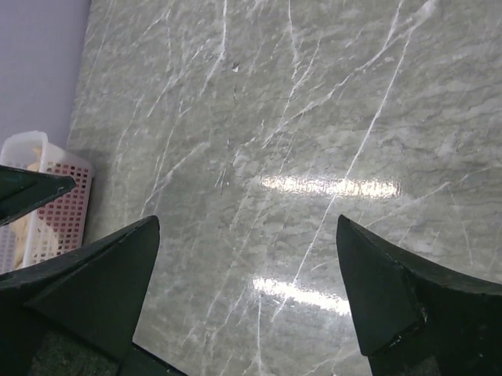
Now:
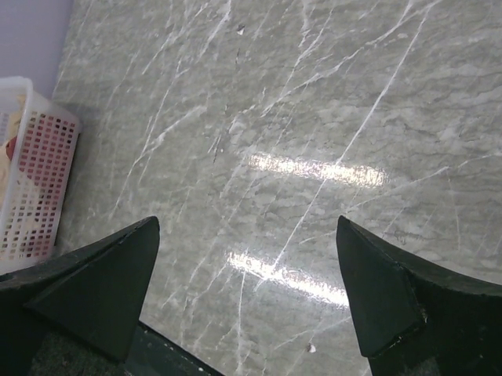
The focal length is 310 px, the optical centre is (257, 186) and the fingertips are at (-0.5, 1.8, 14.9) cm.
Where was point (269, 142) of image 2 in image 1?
[272, 172]
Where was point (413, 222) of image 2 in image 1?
[422, 240]
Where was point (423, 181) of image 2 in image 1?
[426, 198]
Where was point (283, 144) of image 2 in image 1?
[286, 173]
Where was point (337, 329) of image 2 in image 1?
[358, 356]
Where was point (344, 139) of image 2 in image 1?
[344, 163]
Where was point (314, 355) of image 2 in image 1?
out of view
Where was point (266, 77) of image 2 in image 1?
[263, 109]
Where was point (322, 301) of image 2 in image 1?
[340, 327]
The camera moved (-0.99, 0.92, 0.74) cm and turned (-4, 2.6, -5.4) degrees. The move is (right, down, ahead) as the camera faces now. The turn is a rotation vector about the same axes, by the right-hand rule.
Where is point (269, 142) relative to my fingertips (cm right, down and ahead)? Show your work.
Match in image 1: (272, 172)
Lens distortion: small
Corrected for the turn = (272, 172) rotated by (4, -2.6, 5.4) degrees = (260, 151)
Shift in x = 260 − 269 = -9 px, too small to triangulate
Estimated depth ≈ 35.5 cm
Right of the camera = (x − centre x) × depth / focal length = (269 − 257) × 35.5 / 310 = 1.4 cm
Down from the camera = (y − centre y) × depth / focal length = (142 − 186) × 35.5 / 310 = -5.0 cm
Offset = (right, down, depth) − fingertips = (1.4, -5.0, 35.5) − (-0.5, 1.8, 14.9) = (1.9, -6.8, 20.6) cm
Would the fingertips close on that exact spot? no
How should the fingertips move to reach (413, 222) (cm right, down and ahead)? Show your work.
Match in image 1: (422, 240)
Lens distortion: small
Corrected for the turn = (422, 240) rotated by (4, -2.6, 5.4) degrees = (398, 231)
Shift in x = 398 − 413 = -15 px
Pixels from centre = 398 − 257 = 141 px
Depth = (focal length × move right − pixels from centre × move ahead) / shift = (310 × (-0.99) − 141 × 0.74) / (-15) = (-306.9 − 104.34) / (-15) = -411.24 / (-15) = 27.4 cm
Right of the camera ≈ 14.0 cm
Down from the camera ≈ 3.2 cm
Offset = (right, down, depth) − fingertips = (14.0, 3.2, 27.4) − (-0.5, 1.8, 14.9) = (14.5, 1.4, 12.5) cm
Would the fingertips close on that exact spot? no
